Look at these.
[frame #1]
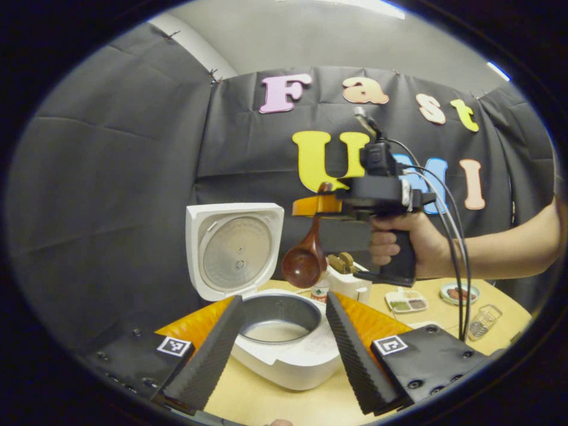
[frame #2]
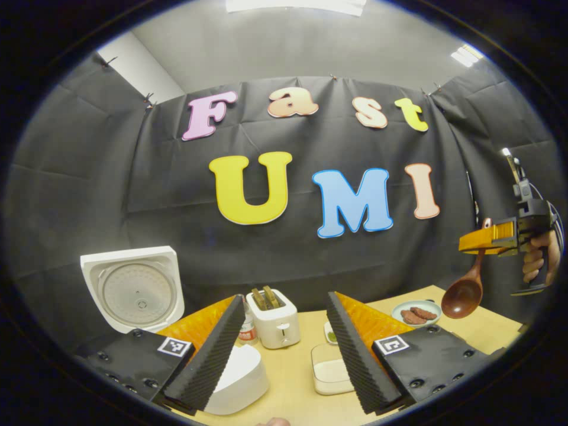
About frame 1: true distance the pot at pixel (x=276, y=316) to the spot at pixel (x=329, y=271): 26.0 cm
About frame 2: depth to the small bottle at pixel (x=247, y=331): 50.8 cm
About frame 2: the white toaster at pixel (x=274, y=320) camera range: 48.1 cm
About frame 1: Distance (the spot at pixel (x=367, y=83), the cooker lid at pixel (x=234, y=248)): 112.5 cm
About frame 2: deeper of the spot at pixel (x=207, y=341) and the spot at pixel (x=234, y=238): the spot at pixel (x=234, y=238)
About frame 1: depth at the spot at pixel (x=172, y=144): 71.5 cm
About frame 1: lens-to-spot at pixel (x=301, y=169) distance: 82.0 cm
